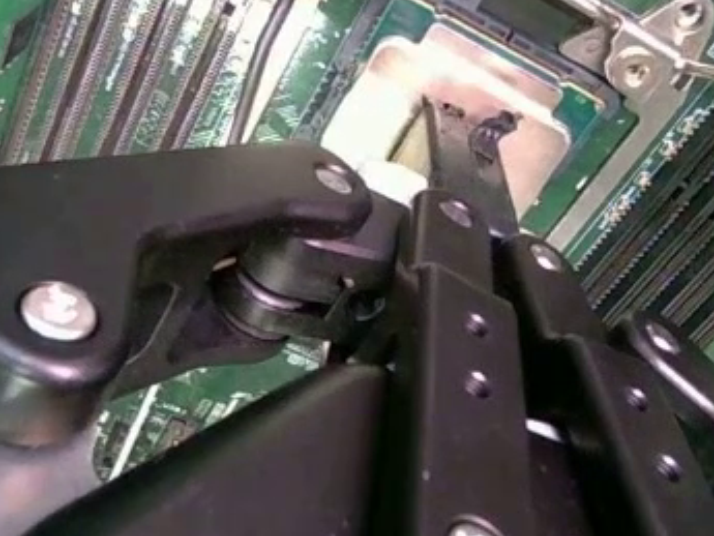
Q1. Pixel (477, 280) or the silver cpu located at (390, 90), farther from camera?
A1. the silver cpu located at (390, 90)

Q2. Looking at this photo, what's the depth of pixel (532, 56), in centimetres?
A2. 14.8 cm

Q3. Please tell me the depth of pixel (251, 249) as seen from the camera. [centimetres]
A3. 10.9 cm

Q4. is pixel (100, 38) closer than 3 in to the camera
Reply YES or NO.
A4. NO

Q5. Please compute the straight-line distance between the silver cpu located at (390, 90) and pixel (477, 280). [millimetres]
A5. 56 mm

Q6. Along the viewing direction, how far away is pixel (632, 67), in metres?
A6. 0.147 m

